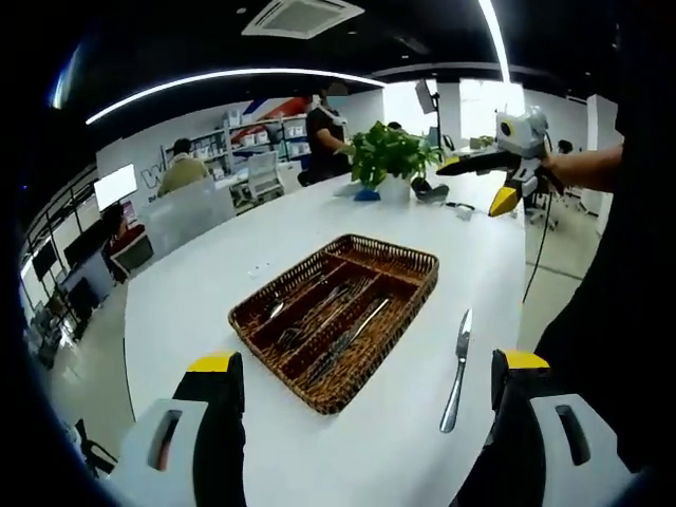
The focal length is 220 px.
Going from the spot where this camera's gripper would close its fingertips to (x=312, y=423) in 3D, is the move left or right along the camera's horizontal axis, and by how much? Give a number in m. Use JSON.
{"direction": "left", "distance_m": 0.059}

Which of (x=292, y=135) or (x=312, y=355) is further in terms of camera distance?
(x=292, y=135)

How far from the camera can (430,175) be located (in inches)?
52.19

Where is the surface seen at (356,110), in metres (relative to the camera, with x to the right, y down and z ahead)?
(-0.085, -4.245, 5.295)

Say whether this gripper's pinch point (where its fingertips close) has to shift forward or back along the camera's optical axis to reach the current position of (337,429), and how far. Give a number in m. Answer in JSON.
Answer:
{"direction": "forward", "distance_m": 0.096}

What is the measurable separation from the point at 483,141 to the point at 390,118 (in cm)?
269.5

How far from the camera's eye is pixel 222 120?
3.563 metres

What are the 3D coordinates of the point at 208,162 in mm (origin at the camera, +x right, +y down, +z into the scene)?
(-3481, -2265, 3910)

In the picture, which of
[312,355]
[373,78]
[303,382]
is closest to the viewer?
[303,382]

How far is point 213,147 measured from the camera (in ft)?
12.204

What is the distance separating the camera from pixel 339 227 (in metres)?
0.728

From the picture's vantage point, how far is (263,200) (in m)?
2.645

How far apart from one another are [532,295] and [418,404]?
62.67 inches

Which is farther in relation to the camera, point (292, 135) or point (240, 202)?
point (292, 135)

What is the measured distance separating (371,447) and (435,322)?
0.756 feet

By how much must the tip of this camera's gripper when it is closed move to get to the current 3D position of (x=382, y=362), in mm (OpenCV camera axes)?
(37, 102, 182)

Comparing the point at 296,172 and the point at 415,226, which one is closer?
the point at 415,226

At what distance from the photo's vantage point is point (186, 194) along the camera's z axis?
0.836m

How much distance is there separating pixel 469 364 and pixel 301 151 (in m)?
5.291

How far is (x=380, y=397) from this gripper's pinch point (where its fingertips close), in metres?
0.190

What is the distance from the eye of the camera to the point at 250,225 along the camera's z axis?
865 mm

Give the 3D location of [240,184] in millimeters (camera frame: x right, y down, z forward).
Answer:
(-1564, -998, 2508)

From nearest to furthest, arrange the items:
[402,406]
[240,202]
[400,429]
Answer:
[400,429] < [402,406] < [240,202]

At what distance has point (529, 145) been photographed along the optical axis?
19.9cm

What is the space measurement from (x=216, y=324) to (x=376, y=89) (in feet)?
20.785

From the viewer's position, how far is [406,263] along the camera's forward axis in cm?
48.6

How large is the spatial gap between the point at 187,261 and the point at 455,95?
5676 millimetres
